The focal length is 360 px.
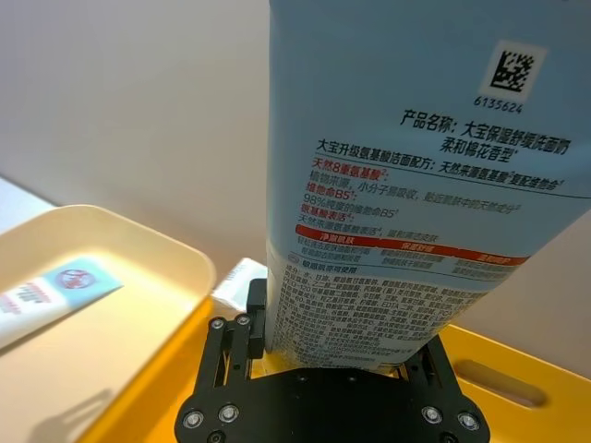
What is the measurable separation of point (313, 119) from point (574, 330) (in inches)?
12.55

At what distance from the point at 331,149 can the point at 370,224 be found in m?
0.019

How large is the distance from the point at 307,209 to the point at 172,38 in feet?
1.008

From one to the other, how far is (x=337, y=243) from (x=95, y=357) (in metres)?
0.405

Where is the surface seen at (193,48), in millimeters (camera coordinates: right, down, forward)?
(-88, -148, 307)

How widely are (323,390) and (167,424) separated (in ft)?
0.976

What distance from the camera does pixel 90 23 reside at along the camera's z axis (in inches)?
13.60

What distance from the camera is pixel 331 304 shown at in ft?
0.304

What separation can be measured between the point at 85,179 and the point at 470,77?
0.550m

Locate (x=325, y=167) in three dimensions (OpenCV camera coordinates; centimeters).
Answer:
(0.5, -1.0, 6.4)

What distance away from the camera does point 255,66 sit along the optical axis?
28.8cm

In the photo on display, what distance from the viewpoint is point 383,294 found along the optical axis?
0.088 metres

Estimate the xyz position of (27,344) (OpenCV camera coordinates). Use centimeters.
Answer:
(-28.8, 13.2, 38.4)

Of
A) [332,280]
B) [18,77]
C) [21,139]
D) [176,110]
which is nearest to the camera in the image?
[332,280]

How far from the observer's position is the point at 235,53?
11.48 inches

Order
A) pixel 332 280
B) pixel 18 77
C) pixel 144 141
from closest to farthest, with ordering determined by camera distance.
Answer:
1. pixel 332 280
2. pixel 144 141
3. pixel 18 77

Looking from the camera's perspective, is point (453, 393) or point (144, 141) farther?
point (144, 141)

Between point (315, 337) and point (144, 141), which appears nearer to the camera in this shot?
point (315, 337)

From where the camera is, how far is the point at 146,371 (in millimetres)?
305

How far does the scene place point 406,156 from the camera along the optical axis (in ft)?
0.201

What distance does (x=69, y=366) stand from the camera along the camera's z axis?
0.372 metres

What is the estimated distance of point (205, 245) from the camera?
44.1 centimetres

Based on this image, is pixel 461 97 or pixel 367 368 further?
pixel 367 368
